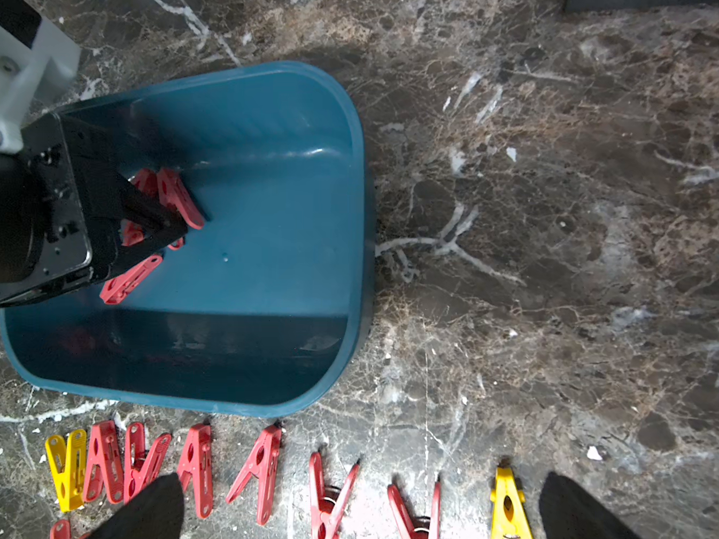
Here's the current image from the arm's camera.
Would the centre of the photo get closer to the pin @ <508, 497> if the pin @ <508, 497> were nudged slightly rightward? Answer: no
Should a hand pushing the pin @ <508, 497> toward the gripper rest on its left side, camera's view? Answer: no
